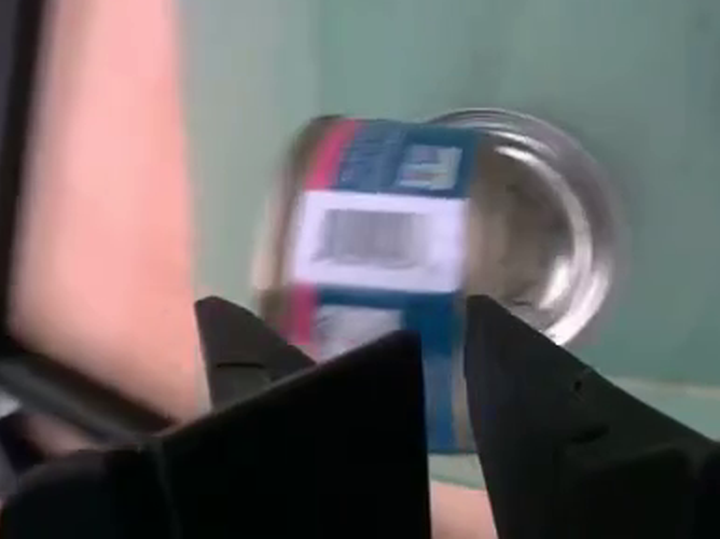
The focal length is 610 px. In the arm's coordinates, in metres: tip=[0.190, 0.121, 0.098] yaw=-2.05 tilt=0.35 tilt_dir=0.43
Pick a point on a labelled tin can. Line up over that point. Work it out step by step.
Labelled tin can: at (446, 209)
Going straight down, the gripper lands at: (525, 228)
Gap right in the picture ≈ -0.004 m
Gap up in the picture ≈ 0.018 m
Picture right, in the arm's axes = (cos(yaw), sin(yaw)) = (cos(-2.05), sin(-2.05)) = (-0.461, -0.887)
Picture up, in the arm's axes = (-sin(yaw), cos(yaw)) = (0.887, -0.461)
Move = gap right * picture right + gap up * picture up = -0.004 * (-0.461, -0.887) + 0.018 * (0.887, -0.461) = (0.018, -0.005) m
New position = tip + move = (0.190, 0.121) + (0.018, -0.005) = (0.208, 0.116) m
Length of the move = sqrt(0.018^2 + (-0.005)^2) = 0.019 m
Already lined up (within 0.02 m)? 0.019 < 0.02, so yes
